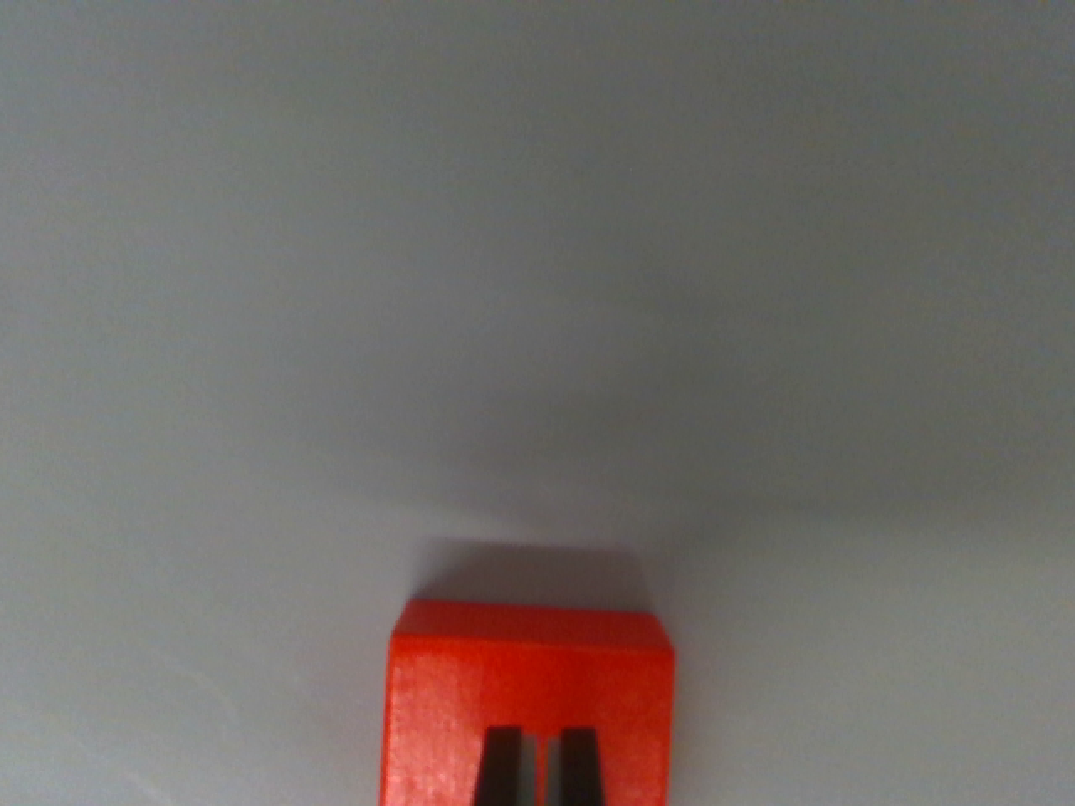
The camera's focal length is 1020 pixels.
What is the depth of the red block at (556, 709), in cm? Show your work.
True size ≈ 4.4 cm
Endpoints: (386, 702), (671, 715)
Size in the image = √((671 − 386)² + (715 − 702)²) = 285 px
Depth = focal length × true size ÷ size in the image = 1020 × 4.4 ÷ 285 = 15.7 cm
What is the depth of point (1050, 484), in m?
0.177
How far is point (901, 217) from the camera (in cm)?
17.2
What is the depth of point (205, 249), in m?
0.171
